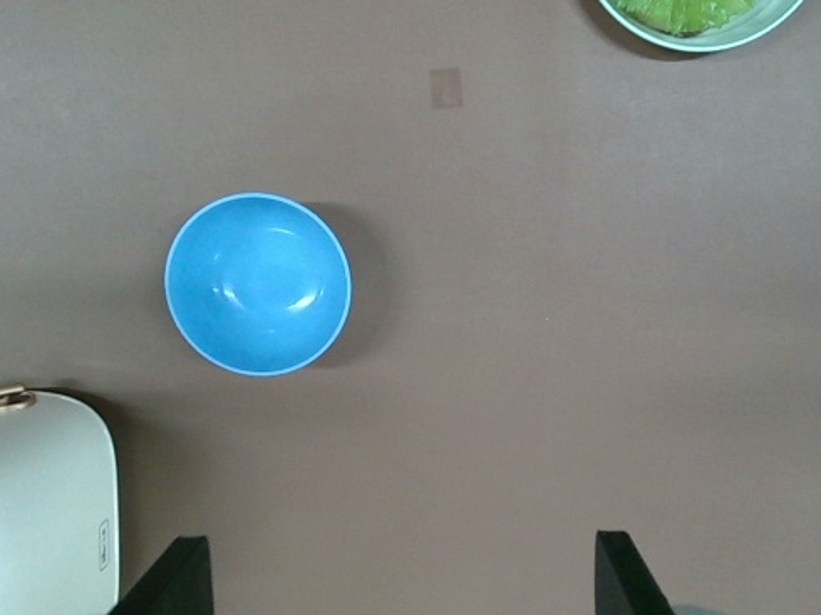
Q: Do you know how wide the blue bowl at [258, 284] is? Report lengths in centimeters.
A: Roughly 13.6 centimeters
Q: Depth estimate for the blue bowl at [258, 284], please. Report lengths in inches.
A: Roughly 20.4 inches
